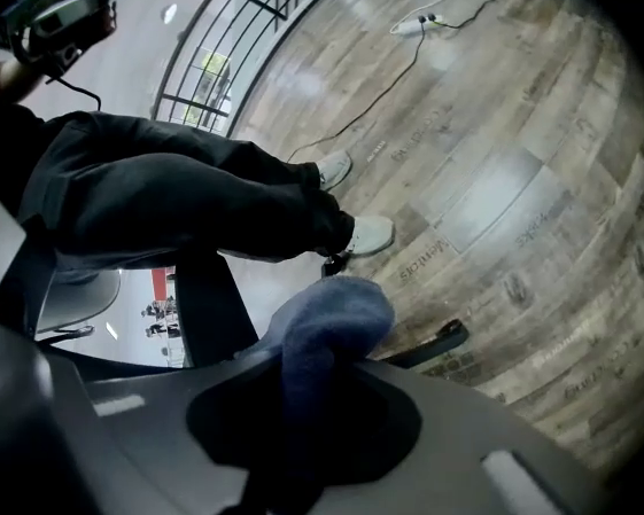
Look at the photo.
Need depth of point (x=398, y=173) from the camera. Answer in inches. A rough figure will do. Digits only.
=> 19
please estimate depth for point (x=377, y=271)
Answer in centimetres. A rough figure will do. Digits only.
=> 50
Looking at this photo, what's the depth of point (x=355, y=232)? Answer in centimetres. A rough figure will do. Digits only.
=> 51
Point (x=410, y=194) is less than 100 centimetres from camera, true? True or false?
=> True
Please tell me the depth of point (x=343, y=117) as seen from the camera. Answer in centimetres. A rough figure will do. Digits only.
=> 64
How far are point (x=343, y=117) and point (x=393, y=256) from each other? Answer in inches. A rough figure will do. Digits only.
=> 25
